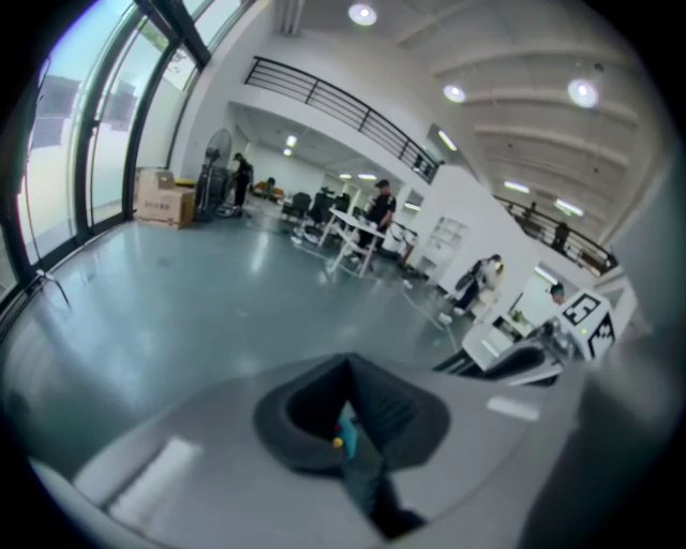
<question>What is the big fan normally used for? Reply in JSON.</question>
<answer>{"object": "fan", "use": "moving air to cool or ventilate a space"}</answer>
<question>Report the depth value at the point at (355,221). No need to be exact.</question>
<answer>Approx. 212 cm.</answer>
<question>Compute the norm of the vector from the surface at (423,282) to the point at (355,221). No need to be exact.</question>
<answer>Approx. 289 cm.</answer>
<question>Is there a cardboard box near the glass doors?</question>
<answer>Yes, a cardboard box sits on the floor beside the glass doors.</answer>
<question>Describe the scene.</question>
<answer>This is a fisheye view of a large indoor workspace with a smooth grey-green floor, white walls and tall glass doors on the left. Several people are standing around, some near a light-coloured table, and a railed upper level runs above. A grey surface with a dark, hollow-looking piece fills the foreground.</answer>
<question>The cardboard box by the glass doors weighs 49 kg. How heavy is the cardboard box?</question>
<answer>49 kg</answer>
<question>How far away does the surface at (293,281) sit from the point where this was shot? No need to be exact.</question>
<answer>Approx. 165 cm.</answer>
